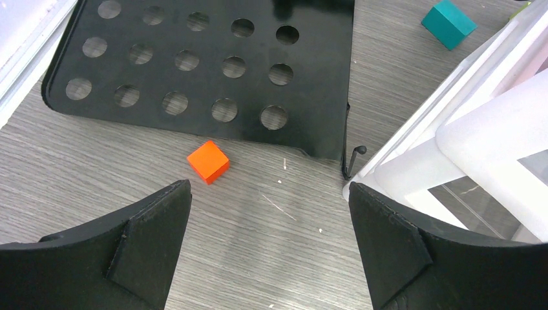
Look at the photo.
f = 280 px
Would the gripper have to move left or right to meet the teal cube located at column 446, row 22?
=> Right
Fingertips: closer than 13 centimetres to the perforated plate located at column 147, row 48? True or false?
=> False
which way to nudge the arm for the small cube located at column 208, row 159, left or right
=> Left
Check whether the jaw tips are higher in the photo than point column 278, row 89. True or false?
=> False
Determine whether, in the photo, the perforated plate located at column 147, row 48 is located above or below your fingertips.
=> Above
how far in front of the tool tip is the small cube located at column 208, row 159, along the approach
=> 6.3 centimetres
